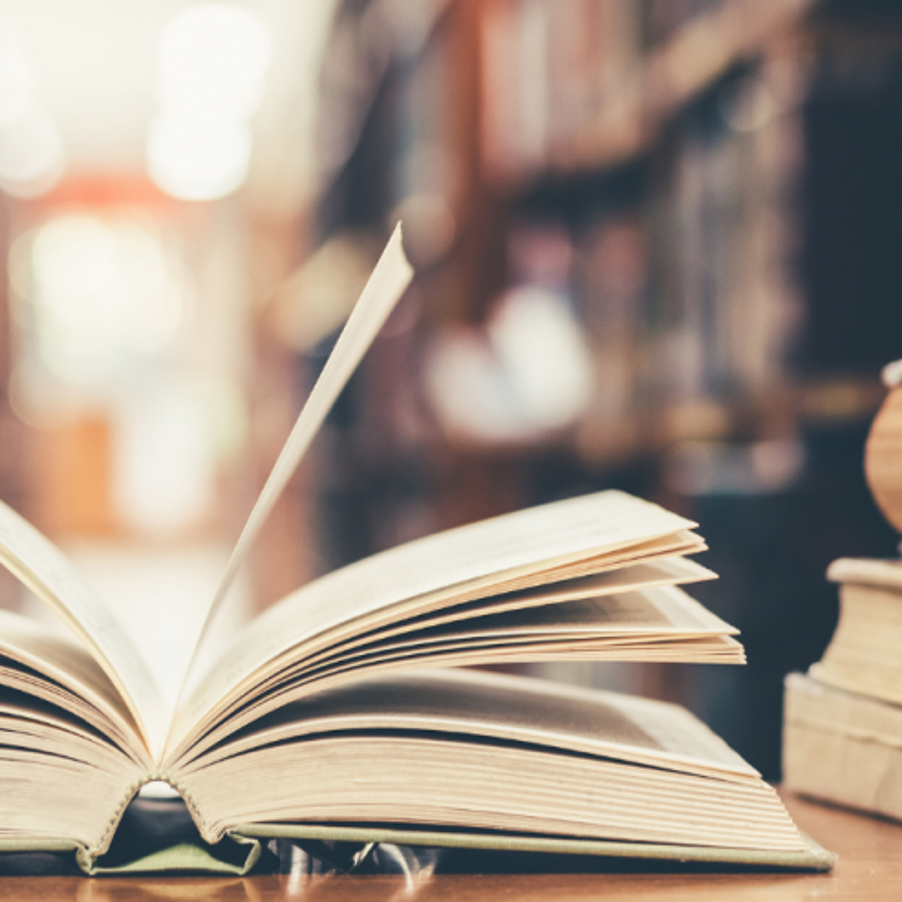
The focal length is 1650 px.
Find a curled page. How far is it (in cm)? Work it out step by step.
Pixel: (317, 407)
Edges: (187, 677), (399, 231)
Size in pixels = √((399 − 187)² + (677 − 231)²) = 494 px
Actual size ≈ 11.5 cm
Distance from the camera = focal length × actual size ÷ size in pixels = 1650 × 11.5 ÷ 494 = 38.4 cm
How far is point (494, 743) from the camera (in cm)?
36.3
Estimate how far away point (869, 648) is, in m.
0.411
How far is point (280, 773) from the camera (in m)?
0.357
